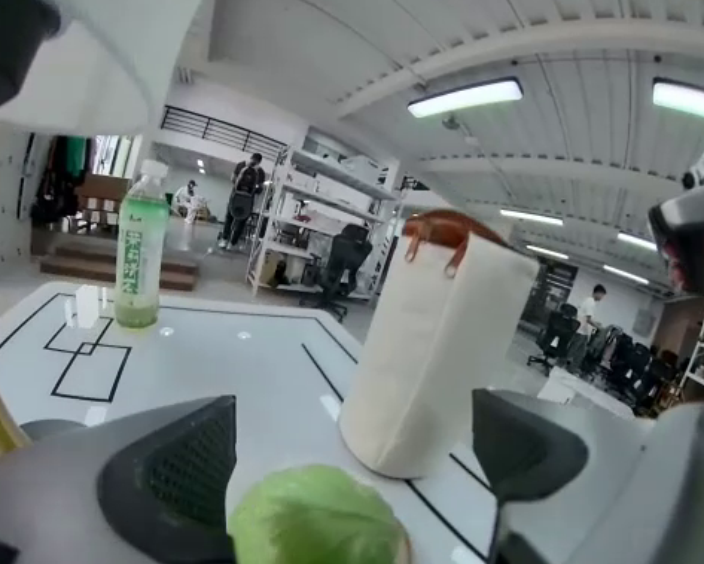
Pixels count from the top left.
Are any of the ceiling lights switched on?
Yes, several ceiling lights are glowing.

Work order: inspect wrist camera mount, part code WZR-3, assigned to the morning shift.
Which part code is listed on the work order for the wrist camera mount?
The part code listed is WZR-3.

Which is at less depth: the green bottle seen at x=140, y=244 or the spot at x=508, y=161?
The green bottle seen at x=140, y=244.

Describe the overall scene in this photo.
A gripper with dark-padded fingers is over a white table marked with black lines, where a round leafy green item, a tall off-white case with a brown top and a bottle are placed. Behind the table is a large indoor workspace with white shelving, black office chairs and a few people. Long lights hang from a white ribbed ceiling.

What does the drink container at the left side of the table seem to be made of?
Clear plastic

From the green bottle seen at x=140, y=244, how far is the spot at x=508, y=161?
Around 3.85 metres.

How much farther off is the spot at x=435, y=158 than the spot at x=247, y=417?
Around 3.40 metres.

